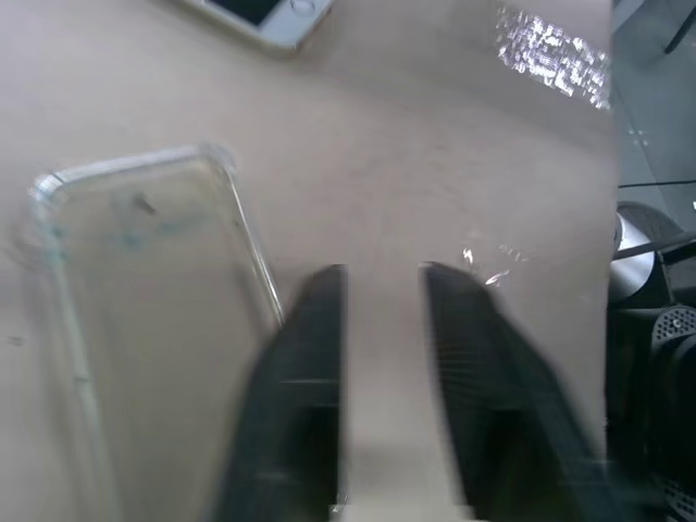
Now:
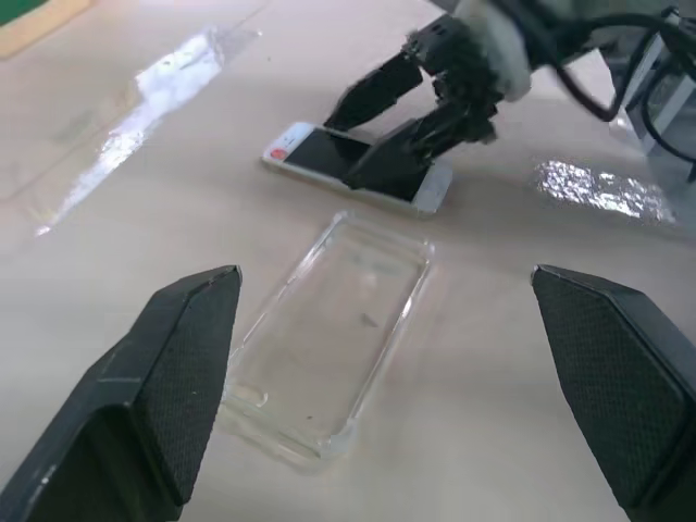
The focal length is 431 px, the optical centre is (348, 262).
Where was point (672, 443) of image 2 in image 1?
on the gripper
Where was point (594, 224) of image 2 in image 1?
[509, 97]
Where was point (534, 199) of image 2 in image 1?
[443, 48]
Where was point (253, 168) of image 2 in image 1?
out of view
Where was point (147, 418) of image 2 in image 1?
on the gripper
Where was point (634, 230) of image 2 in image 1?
[556, 112]
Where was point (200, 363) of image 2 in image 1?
on the gripper
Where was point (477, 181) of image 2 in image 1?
[373, 7]
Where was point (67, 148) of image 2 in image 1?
out of view
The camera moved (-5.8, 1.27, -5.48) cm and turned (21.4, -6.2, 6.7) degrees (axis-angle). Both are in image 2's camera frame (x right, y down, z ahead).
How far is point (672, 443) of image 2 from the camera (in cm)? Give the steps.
Match in image 1: it moves with the camera, so can't triangulate
Depth ≈ 5.9 cm
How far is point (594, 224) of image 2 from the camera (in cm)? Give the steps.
Match in image 1: (509, 97)
Lens distortion: small
Corrected for the turn = (509, 97) rotated by (-21.4, 6.2, -6.7) degrees = (539, 243)
Parallax in x = 539 - 594 = -55 px
Pixels from centre = 539 - 348 = 191 px
Depth = (focal length * move right - pixels from centre * move ahead) / parallax = (431 * (-5.8) - 191 * (-5.48)) / (-55) = (-2499.8 - (-1046.68)) / (-55) = -1453.12 / (-55) = 26.4 cm
